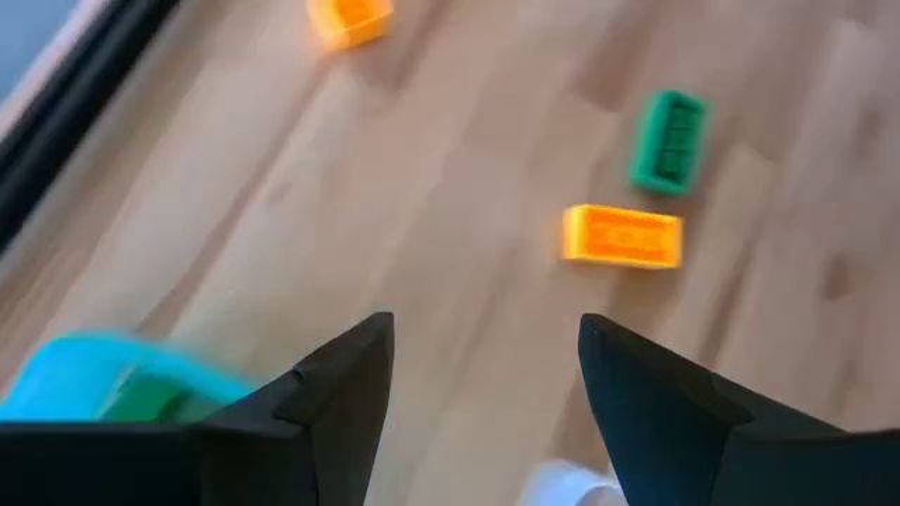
What lateral offset separates the green block at (670, 145) from the gripper's fingertips, in centimetres? Tell me briefly.
Around 13.1 cm to the right.
How far ahead, along the approach direction, is the green block at (670, 145) from the gripper fingers, in centimetres? Tell me briefly.
Roughly 20.8 cm ahead of the tips.
In its own camera frame, must the tool tip rise or drop to point straight at the green block at (670, 145)? Tell me briefly.
Up, in its own frame.
